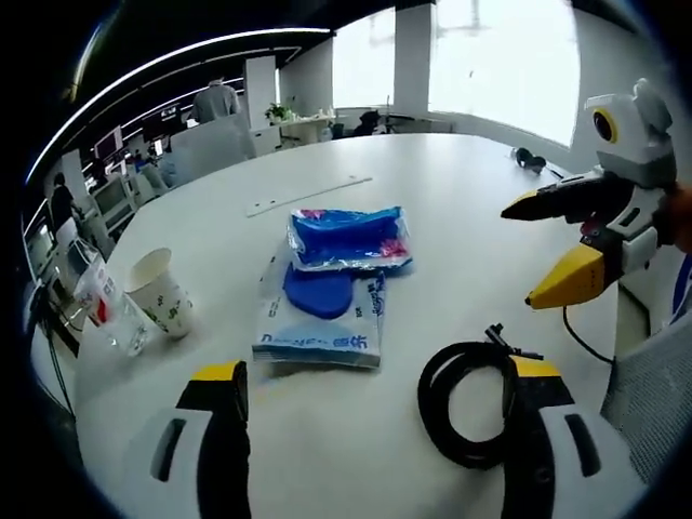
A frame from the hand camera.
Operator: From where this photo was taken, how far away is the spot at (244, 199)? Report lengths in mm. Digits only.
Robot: 450
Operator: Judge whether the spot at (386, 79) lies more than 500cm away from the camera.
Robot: No
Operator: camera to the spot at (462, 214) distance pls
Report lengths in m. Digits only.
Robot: 0.379
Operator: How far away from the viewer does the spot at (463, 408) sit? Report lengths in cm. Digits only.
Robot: 14.2
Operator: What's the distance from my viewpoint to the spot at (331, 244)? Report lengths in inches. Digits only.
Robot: 10.1
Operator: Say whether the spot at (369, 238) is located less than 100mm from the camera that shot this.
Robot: No
